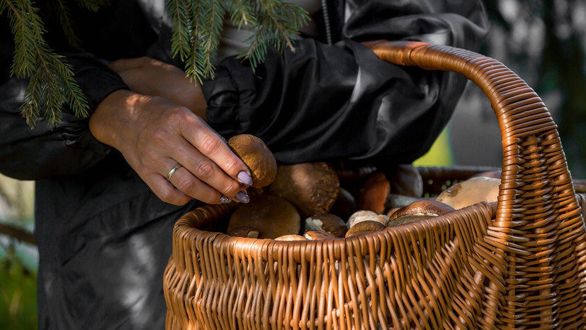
The z-distance from the camera to the basket handle is 65cm.
The picture puts the brown mushroom cap at (267, 217) at a depth of 75cm.
Between the point at (397, 148) and the point at (100, 72), the more distant from the lens is the point at (397, 148).
